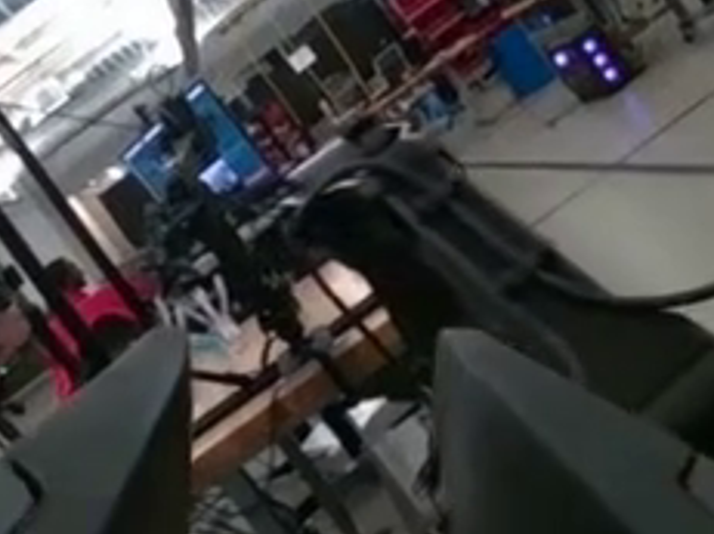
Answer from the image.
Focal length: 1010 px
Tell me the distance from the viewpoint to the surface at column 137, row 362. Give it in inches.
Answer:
Approx. 3.7 in
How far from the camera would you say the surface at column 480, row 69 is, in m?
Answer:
Approx. 5.522 m
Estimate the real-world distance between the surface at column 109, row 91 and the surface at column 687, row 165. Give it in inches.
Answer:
Approx. 110.2 in
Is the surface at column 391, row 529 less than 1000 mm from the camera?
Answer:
No
